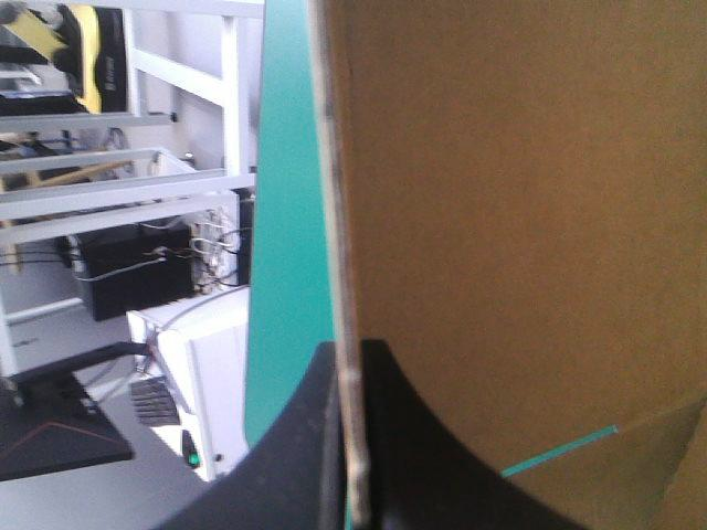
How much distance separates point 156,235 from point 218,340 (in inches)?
16.08

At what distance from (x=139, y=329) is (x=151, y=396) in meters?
0.197

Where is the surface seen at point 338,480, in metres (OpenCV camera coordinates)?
(-0.001, 0.032, 0.072)

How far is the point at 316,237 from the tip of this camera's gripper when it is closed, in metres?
0.362

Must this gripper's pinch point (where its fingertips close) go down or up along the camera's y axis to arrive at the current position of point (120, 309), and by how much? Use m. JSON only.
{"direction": "down", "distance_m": 0.176}

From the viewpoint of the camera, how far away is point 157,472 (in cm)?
187.6

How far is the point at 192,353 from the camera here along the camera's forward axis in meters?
1.343

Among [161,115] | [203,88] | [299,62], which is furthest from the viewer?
[161,115]

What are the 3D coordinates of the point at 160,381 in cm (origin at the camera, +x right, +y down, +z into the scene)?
(-51.2, 39.2, 149.5)

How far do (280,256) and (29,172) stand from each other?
50.85 inches

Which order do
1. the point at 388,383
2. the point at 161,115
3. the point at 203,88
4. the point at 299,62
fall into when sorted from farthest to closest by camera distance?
the point at 161,115 > the point at 203,88 > the point at 299,62 > the point at 388,383

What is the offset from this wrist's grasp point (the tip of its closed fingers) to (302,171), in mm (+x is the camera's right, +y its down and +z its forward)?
(-43, -89, 355)

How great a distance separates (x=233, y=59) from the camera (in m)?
1.140

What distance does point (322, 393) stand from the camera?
0.092 m

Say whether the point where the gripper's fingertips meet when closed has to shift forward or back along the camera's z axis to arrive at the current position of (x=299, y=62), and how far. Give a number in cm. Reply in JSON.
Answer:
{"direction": "forward", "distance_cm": 32.5}

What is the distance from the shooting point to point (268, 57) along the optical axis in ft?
1.570

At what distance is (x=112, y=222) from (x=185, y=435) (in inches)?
23.58

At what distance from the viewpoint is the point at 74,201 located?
3.395 feet

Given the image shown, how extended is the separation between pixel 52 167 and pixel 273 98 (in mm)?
1244

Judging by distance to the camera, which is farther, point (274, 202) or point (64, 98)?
point (64, 98)

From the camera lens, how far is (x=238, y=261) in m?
1.565

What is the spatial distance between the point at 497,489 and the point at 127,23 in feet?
5.604

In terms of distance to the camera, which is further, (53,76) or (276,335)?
(53,76)

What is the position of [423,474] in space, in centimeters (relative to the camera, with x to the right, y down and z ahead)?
(0.9, 3.0, 6.9)

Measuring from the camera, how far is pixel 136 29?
5.073 feet

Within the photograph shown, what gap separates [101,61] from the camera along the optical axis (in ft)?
5.034

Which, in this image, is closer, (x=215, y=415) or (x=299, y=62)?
(x=299, y=62)
